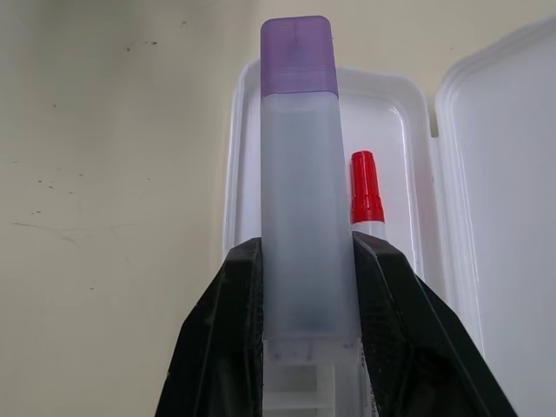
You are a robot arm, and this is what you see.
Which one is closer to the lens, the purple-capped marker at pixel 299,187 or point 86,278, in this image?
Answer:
The purple-capped marker at pixel 299,187
